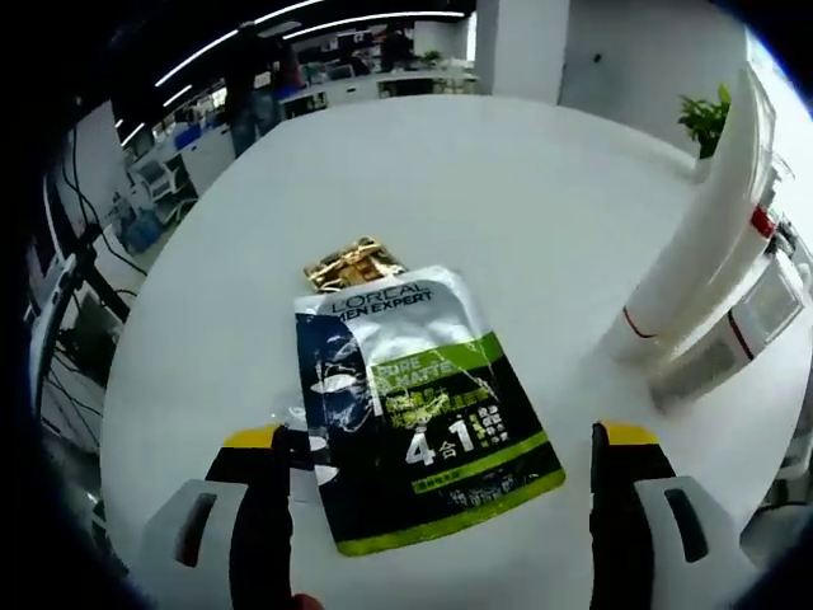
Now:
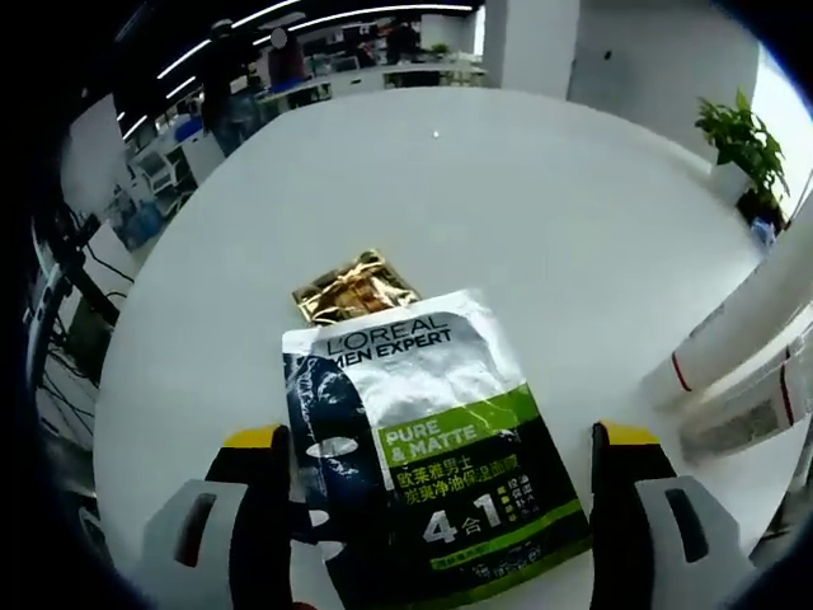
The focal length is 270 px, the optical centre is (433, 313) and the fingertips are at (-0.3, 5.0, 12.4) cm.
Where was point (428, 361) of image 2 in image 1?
[413, 315]
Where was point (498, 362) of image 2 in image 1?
[470, 316]
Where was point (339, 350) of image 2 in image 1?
[342, 308]
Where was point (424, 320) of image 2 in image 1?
[410, 286]
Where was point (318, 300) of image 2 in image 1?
[324, 274]
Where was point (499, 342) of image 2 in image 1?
[471, 301]
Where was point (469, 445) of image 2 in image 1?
[445, 377]
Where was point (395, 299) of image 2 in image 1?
[388, 271]
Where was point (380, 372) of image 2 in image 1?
[374, 324]
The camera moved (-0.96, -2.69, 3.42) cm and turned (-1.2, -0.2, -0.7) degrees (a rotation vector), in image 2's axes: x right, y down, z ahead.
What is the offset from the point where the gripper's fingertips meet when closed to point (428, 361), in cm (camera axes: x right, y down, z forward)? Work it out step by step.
In image 1: (413, 315)
Lens distortion: small
Corrected for the turn = (413, 315) rotated by (1.2, 0.2, 0.7) degrees = (414, 309)
Parallax in y = 309 − 361 = -52 px
Pixels from centre = 309 − 313 = -4 px
Depth = (focal length × move down − pixels from centre × move ahead) / parallax = (270 × (-2.69) − (-4) × 3.42) / (-52) = (-726.3 − (-13.68)) / (-52) = -712.62 / (-52) = 13.7 cm
Right of the camera = (x − centre x) × depth / focal length = (428 − 433) × 13.7 / 270 = -0.3 cm
Down from the camera = (y − centre y) × depth / focal length = (361 − 313) × 13.7 / 270 = 2.4 cm
Offset = (right, down, depth) − fingertips = (-0.3, 2.4, 13.7) − (-0.3, 5.0, 12.4) = (0.0, -2.6, 1.3) cm
Would closing now pinch that exact spot? no
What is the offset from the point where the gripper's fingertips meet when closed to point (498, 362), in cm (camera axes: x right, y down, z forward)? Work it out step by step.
In image 1: (470, 316)
Lens distortion: small
Corrected for the turn = (470, 316) rotated by (1.2, 0.2, 0.7) degrees = (471, 311)
Parallax in y = 311 − 362 = -51 px
Pixels from centre = 311 − 313 = -2 px
Depth = (focal length × move down − pixels from centre × move ahead) / parallax = (270 × (-2.69) − (-2) × 3.42) / (-51) = (-726.3 − (-6.84)) / (-51) = -719.46 / (-51) = 14.1 cm
Right of the camera ≈ 3.5 cm
Down from the camera ≈ 2.7 cm
Offset = (right, down, depth) − fingertips = (3.5, 2.7, 14.1) − (-0.3, 5.0, 12.4) = (3.8, -2.3, 1.7) cm
Would closing now pinch that exact spot? no
